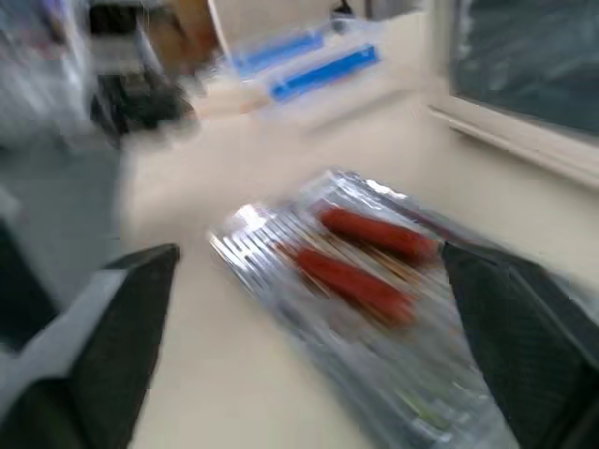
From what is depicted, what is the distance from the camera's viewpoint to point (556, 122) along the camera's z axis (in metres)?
0.266

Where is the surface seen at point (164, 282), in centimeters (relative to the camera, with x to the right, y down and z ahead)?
(-3.2, 1.4, 9.0)

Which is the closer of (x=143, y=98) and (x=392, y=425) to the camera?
(x=392, y=425)

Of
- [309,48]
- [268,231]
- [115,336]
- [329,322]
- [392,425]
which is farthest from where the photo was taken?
[309,48]

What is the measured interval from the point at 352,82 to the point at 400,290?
1.172 feet

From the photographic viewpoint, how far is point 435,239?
0.257m

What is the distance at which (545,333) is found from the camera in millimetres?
61

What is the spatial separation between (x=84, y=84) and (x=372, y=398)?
276mm

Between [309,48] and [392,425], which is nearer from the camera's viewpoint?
[392,425]

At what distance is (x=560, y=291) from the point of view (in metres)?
0.067

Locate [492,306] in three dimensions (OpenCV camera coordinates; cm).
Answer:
(4.1, 1.7, 7.5)

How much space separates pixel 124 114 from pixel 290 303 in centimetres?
18.4

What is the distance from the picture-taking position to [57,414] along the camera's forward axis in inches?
2.12

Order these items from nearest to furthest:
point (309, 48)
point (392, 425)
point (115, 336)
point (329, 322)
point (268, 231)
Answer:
point (115, 336) < point (392, 425) < point (329, 322) < point (268, 231) < point (309, 48)

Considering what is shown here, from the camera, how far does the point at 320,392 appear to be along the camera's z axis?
7.89 inches

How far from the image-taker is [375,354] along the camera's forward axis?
0.207 metres

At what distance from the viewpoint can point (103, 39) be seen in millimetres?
255

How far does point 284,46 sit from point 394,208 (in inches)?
15.26

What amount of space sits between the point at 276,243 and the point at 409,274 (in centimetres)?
10.3

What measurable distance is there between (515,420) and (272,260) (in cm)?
21.6

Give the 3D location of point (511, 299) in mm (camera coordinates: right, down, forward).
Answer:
(41, 15, 69)

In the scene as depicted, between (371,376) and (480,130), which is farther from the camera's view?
(480,130)

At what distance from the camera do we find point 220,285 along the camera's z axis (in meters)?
0.274
